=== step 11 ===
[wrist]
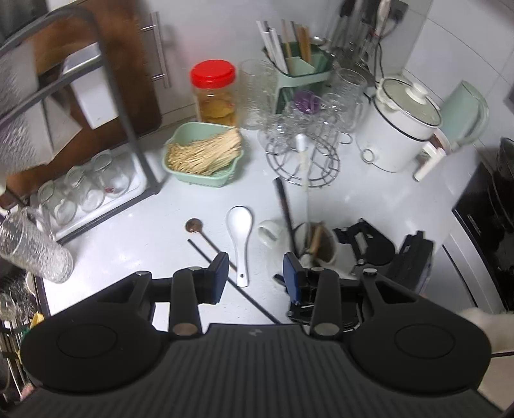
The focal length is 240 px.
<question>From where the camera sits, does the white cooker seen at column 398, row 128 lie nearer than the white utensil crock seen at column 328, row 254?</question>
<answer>No</answer>
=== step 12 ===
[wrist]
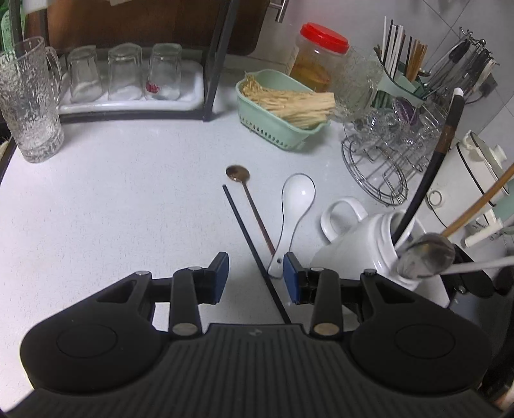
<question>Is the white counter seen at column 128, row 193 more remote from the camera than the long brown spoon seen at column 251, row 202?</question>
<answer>No</answer>
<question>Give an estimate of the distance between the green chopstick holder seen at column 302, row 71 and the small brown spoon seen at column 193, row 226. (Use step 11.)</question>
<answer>414 millimeters</answer>
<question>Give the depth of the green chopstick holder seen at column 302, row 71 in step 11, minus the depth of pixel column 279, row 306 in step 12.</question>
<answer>251 millimeters</answer>
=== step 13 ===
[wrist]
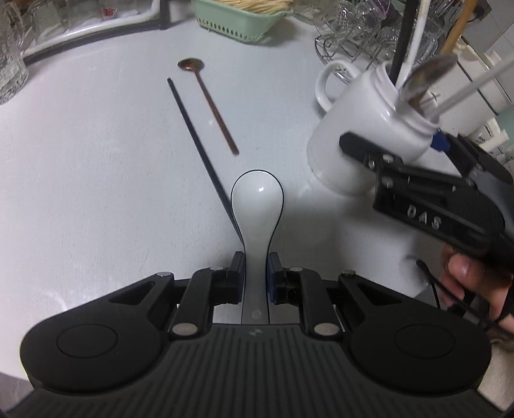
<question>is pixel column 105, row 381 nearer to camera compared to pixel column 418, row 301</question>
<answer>Yes</answer>
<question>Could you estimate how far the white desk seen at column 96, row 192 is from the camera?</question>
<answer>181 millimeters</answer>
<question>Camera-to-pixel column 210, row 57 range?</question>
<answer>268 millimeters</answer>
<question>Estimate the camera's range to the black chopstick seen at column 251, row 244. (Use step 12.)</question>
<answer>269 millimeters</answer>
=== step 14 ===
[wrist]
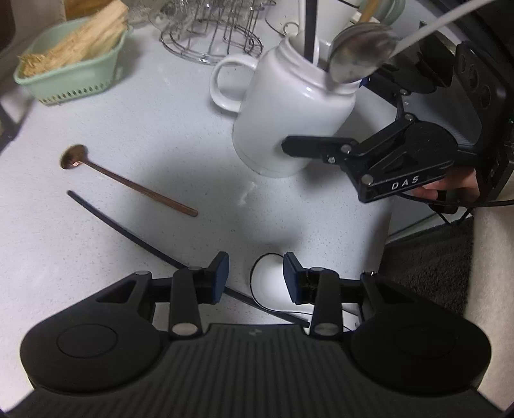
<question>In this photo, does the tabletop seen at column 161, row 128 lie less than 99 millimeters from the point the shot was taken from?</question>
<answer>No</answer>
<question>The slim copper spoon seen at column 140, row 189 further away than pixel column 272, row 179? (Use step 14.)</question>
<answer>No</answer>
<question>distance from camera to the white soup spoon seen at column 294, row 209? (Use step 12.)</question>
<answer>313 millimeters</answer>
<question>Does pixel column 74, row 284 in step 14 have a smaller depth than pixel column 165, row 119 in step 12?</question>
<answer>Yes</answer>
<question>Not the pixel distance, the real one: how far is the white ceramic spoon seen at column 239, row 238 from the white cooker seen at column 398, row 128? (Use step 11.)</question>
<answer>398 millimeters</answer>
